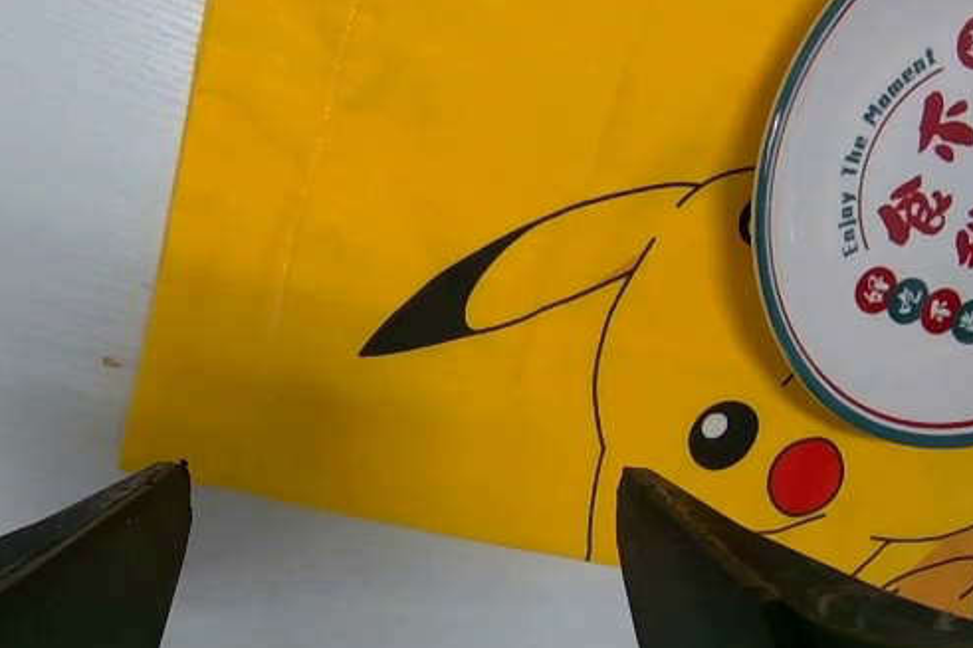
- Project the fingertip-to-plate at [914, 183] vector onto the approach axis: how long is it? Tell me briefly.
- About 169 millimetres, forward only.
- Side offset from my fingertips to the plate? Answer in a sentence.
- That's 190 millimetres right.
